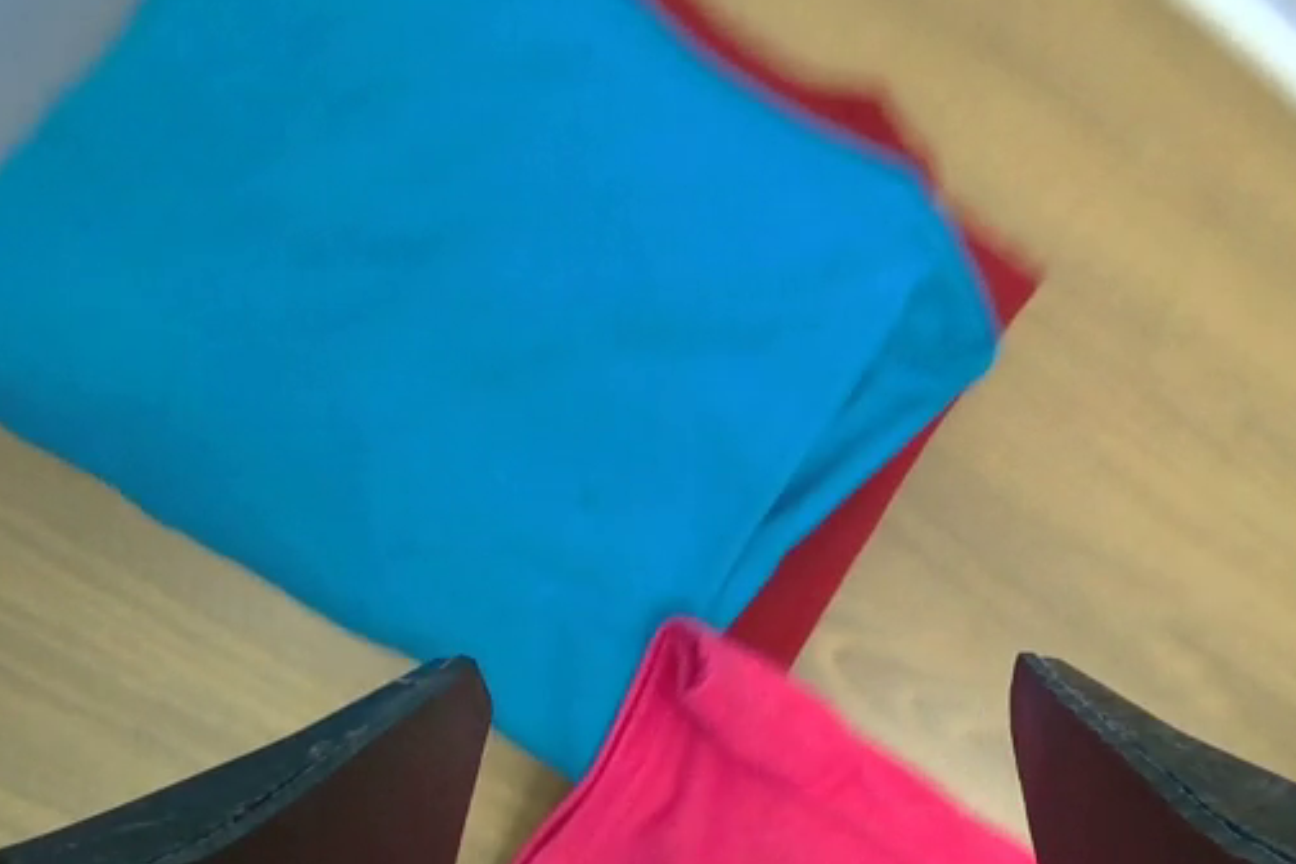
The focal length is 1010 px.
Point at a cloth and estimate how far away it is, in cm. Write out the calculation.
Pixel: (428, 286)
Edges: (101, 59), (806, 531)
Size in pixels = √((806 - 101)² + (531 - 59)²) = 848 px
Physical size ≈ 24.8 cm
Depth = focal length × physical size / size in pixels = 1010 × 24.8 / 848 = 29.5 cm
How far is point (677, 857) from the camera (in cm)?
32.5
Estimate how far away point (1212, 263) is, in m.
0.417
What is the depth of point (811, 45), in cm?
37.4
